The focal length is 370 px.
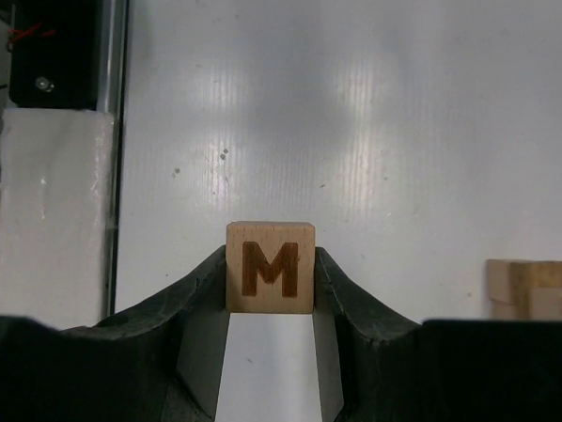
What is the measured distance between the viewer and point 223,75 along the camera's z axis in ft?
1.00

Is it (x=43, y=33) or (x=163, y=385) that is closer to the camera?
(x=163, y=385)

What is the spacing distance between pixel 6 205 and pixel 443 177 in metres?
0.35

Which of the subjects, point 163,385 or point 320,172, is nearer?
point 163,385

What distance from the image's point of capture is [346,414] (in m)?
0.07

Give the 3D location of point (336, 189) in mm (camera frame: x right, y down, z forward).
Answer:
(44, -17, 294)

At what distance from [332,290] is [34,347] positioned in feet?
0.23

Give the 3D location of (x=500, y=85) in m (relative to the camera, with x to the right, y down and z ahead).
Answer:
(0.178, -0.102, 0.293)

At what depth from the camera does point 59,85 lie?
0.981 ft

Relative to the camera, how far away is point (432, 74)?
0.30m

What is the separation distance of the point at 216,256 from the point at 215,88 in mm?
212

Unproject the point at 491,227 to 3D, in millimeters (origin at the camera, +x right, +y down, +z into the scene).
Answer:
(166, 13, 286)

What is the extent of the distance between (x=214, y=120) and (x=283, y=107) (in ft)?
0.19

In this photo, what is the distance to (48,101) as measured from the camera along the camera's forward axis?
11.78 inches

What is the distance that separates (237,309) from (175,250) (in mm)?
187

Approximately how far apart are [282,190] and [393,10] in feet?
0.58

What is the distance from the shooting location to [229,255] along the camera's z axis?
0.406 ft

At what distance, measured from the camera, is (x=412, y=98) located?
0.30 meters

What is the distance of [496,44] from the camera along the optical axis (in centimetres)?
29.6

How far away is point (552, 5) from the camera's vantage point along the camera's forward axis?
0.30 meters
